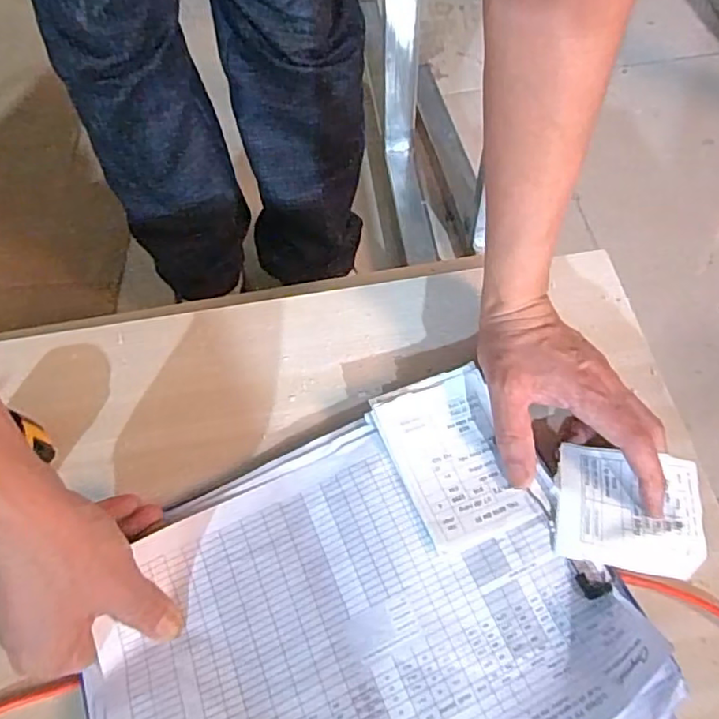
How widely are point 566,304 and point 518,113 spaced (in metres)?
0.205

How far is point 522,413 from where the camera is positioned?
1.321 ft

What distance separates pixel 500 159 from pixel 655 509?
0.242 m

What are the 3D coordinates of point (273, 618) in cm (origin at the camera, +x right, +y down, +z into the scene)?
(-5.1, 15.5, 38.1)

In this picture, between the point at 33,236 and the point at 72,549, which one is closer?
the point at 72,549

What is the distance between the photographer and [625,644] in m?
0.350

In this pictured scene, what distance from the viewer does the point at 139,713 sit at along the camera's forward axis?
35.6 centimetres

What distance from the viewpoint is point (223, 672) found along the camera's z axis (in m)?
0.369

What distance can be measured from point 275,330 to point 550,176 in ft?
0.796

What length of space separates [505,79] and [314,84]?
1.212ft

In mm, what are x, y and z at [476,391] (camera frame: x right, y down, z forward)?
(84, 23, 439)

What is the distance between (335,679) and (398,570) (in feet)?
0.224

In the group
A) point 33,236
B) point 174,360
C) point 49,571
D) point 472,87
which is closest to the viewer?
point 49,571

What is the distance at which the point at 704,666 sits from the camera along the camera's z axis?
37.7cm

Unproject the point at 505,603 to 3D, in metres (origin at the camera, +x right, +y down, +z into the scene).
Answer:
(0.088, 0.146, 0.375)

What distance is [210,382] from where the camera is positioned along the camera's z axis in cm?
47.6

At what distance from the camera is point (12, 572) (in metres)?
0.306

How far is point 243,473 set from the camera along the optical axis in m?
0.432

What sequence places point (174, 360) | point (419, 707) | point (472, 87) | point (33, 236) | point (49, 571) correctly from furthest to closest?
point (472, 87) → point (33, 236) → point (174, 360) → point (419, 707) → point (49, 571)

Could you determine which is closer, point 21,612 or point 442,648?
point 21,612

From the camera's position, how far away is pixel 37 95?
116.2cm

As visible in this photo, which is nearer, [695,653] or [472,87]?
[695,653]

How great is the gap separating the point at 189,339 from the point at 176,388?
0.044m
